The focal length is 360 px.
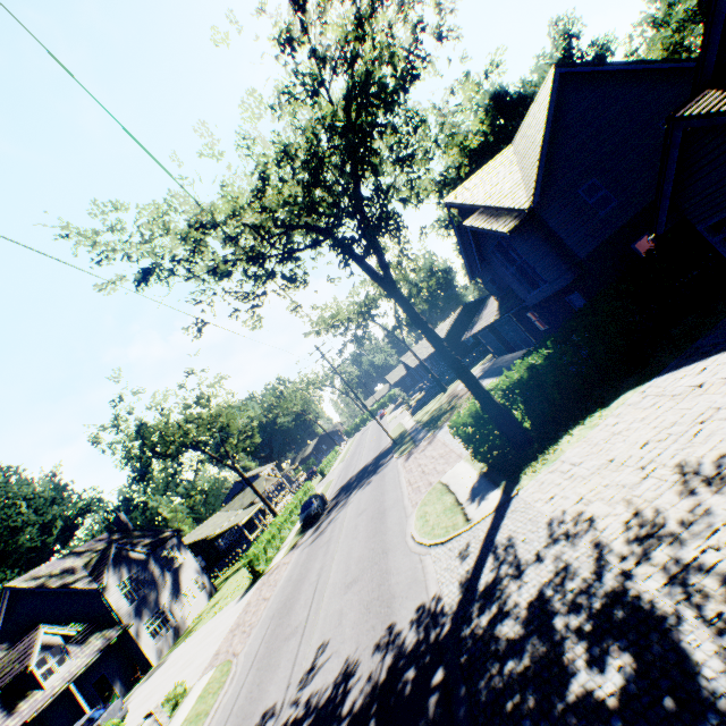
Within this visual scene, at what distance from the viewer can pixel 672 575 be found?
207 inches

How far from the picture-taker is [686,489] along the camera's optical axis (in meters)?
6.37

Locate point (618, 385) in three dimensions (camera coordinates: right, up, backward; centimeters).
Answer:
(827, -72, -1174)

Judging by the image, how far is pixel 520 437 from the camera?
12547mm

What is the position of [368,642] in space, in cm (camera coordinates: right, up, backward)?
(13, -716, -929)

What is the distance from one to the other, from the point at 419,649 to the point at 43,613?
1304 inches

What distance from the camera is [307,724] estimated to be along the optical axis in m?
8.22

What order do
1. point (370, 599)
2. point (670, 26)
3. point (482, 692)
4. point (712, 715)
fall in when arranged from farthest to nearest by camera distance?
1. point (670, 26)
2. point (370, 599)
3. point (482, 692)
4. point (712, 715)

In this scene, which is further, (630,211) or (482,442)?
(630,211)

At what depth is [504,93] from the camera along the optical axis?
147 ft

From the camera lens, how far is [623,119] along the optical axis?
17.3 m

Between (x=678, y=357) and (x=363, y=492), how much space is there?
20.1 meters

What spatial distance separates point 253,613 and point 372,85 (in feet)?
76.3

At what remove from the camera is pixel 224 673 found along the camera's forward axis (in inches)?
572

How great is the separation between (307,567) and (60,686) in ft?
52.4

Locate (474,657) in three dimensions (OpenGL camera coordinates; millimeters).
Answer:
(1988, -5236, -6457)

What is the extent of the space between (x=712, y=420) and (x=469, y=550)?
20.1 ft

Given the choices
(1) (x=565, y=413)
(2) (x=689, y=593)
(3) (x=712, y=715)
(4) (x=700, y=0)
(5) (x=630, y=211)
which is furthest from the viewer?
(4) (x=700, y=0)

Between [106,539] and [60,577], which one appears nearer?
[60,577]

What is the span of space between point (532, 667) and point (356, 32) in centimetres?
1426

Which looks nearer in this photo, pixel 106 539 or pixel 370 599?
pixel 370 599

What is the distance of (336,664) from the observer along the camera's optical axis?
9.48 metres

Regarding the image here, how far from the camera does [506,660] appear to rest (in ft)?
19.4
